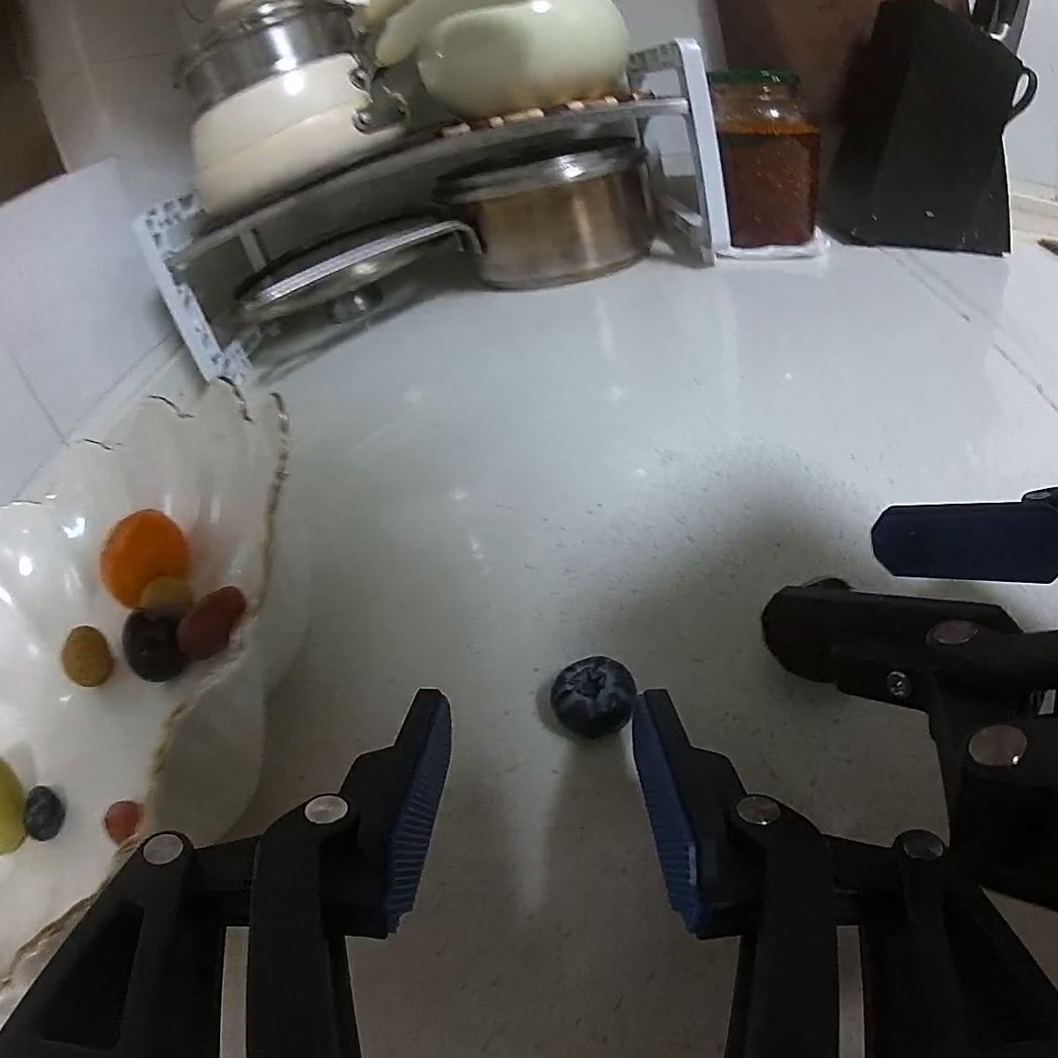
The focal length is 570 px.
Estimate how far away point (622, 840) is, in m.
0.124
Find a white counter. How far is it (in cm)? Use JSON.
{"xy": [640, 450], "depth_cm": 22.3}
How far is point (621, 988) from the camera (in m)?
0.099
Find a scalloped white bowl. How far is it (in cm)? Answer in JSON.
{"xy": [244, 671], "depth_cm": 11.2}
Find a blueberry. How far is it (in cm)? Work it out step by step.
Pixel: (594, 696)
Opposite edges: (554, 712), (634, 683)
Apparent span = √((634 - 554)² + (712 - 683)²) = 85 px
Actual span ≈ 2.2 cm
Depth = focal length × actual span / apparent span = 570 × 2.2 / 85 = 14.8 cm
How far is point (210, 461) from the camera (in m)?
0.216
